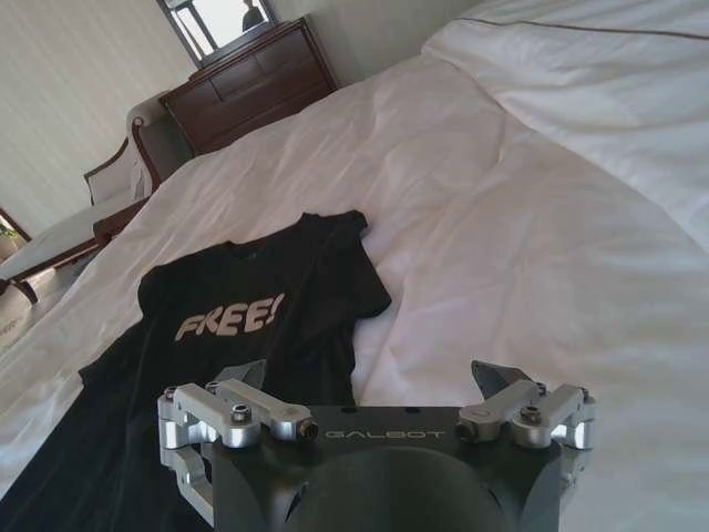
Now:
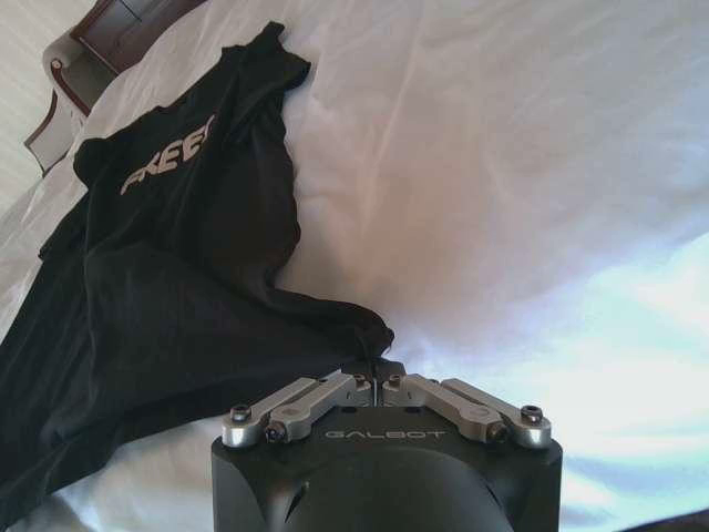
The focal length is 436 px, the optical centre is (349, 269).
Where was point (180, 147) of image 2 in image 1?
[243, 313]
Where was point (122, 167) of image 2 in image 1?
[181, 306]
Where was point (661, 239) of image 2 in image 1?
out of view
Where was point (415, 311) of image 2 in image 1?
out of view
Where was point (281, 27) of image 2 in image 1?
[363, 220]
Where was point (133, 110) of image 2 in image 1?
[199, 219]
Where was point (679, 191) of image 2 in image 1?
out of view
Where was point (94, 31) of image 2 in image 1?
[180, 100]
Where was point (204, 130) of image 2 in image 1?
[271, 305]
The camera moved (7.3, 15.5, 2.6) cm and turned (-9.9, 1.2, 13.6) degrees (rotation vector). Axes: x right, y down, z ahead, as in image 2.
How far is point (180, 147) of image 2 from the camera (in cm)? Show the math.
Match in image 1: (243, 313)
Lens distortion: small
Corrected for the turn = (243, 313) rotated by (9.9, -1.2, -13.6) degrees = (239, 263)
Parallax in y = 263 - 147 = 116 px
Pixels from centre = 263 - 269 = -6 px
Depth = (focal length × move down - pixels from centre × move ahead) / parallax = (436 × 15.5 - (-6) × 2.6) / 116 = (6758 - (-15.6)) / 116 = 6773.6 / 116 = 58.4 cm
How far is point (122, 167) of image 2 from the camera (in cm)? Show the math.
Match in image 1: (181, 306)
Lens distortion: small
Corrected for the turn = (181, 306) rotated by (9.9, -1.2, -13.6) degrees = (176, 271)
Parallax in y = 271 - 167 = 104 px
Pixels from centre = 271 - 269 = 2 px
Depth = (focal length × move down - pixels from centre × move ahead) / parallax = (436 × 15.5 - 2 × 2.6) / 104 = (6758 - 5.2) / 104 = 6752.8 / 104 = 64.9 cm
